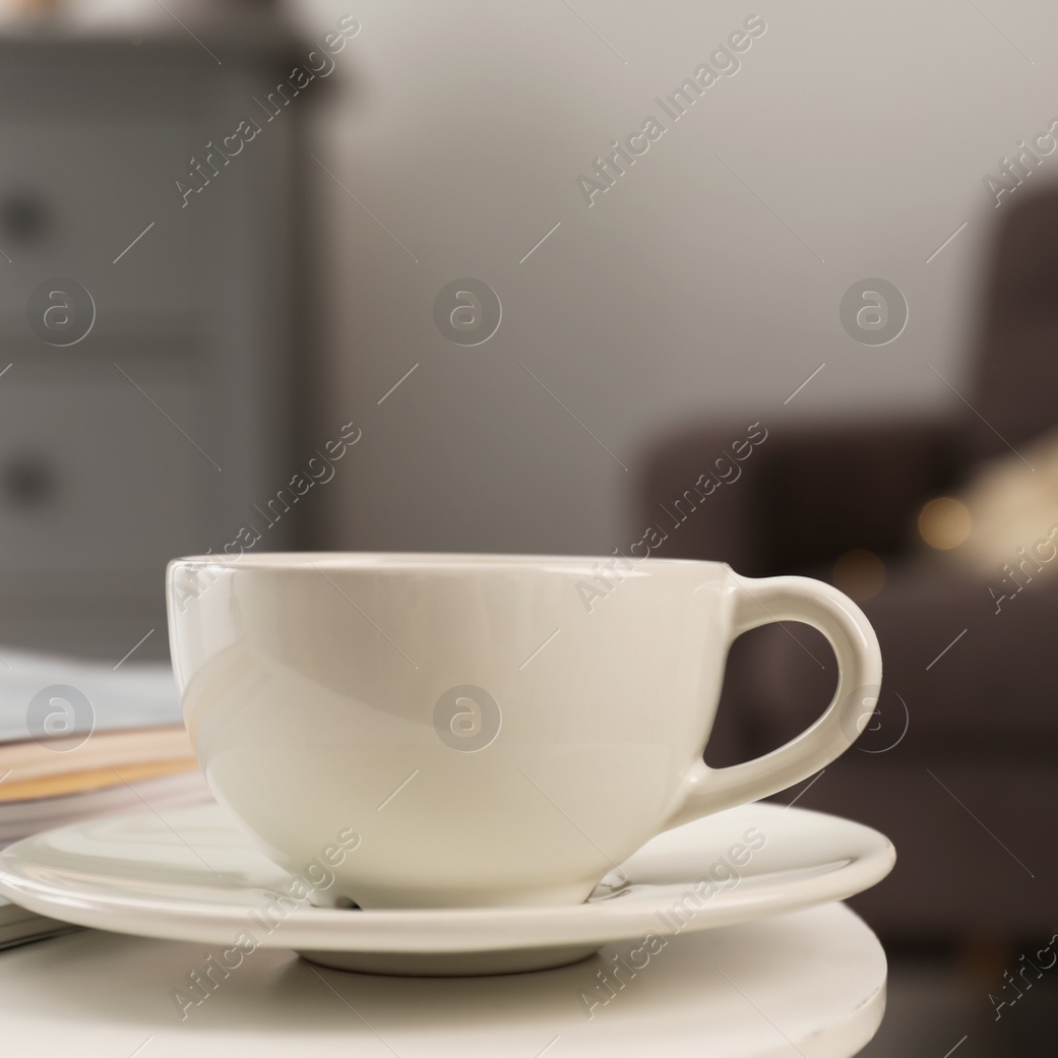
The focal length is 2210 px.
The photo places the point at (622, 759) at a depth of forty-one centimetres.
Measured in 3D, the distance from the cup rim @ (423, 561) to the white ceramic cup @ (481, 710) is three centimetres.
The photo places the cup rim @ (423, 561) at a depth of forty centimetres.
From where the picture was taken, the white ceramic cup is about thirty-nine centimetres away.
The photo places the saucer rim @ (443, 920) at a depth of thirty-six centimetres.
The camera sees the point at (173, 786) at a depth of forty-nine centimetres.
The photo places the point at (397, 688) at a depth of thirty-nine centimetres.
